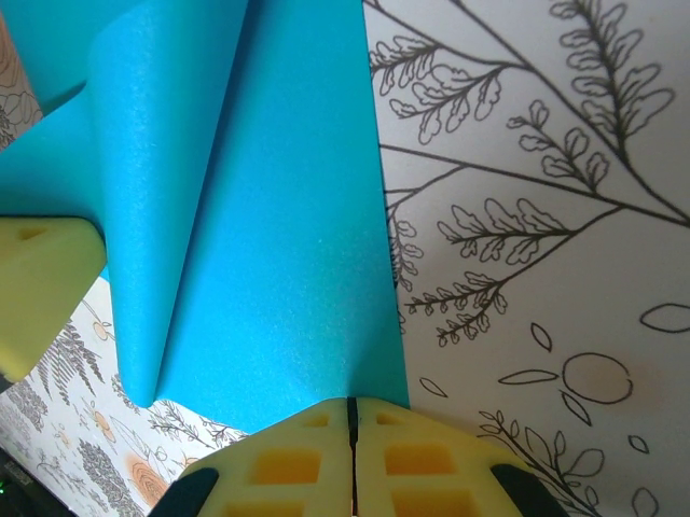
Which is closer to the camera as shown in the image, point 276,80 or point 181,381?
point 276,80

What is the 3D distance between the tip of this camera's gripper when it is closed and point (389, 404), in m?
0.013

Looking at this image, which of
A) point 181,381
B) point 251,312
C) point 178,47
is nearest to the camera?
point 178,47

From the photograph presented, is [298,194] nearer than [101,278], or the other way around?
[298,194]

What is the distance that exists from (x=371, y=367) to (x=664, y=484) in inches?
1.95

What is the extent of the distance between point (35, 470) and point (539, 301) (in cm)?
42.9

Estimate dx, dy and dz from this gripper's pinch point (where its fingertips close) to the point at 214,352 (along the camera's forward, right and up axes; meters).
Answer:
(0.020, -0.037, 0.010)

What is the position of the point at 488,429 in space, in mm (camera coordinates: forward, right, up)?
(76, 26, -31)

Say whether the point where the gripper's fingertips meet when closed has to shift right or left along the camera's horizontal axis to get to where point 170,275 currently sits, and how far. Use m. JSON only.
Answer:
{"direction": "left", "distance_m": 0.042}

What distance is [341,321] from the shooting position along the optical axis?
0.277 ft

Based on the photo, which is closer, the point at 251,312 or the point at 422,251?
the point at 422,251

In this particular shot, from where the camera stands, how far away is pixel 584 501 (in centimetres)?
7.1

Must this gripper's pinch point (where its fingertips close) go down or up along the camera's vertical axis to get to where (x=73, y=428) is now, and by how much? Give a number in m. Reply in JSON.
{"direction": "down", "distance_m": 0.057}

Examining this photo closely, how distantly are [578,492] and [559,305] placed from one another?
0.117 feet

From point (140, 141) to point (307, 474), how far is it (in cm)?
6.3

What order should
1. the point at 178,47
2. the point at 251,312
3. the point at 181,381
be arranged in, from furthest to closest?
the point at 181,381 > the point at 251,312 > the point at 178,47

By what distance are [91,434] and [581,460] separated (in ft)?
0.761

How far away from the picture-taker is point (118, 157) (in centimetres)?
7.4

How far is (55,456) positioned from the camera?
27.9 centimetres

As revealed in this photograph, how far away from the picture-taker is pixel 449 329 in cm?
7.2

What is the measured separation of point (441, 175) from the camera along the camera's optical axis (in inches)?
2.47

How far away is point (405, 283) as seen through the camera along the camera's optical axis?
0.074m

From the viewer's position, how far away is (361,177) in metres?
0.070

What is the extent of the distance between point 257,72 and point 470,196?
41mm

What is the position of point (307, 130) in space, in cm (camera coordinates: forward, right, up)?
(7.1, -0.7, 2.2)

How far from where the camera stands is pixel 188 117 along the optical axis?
7.0cm

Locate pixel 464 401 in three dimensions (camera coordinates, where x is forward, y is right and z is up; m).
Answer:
(0.076, 0.021, -0.026)
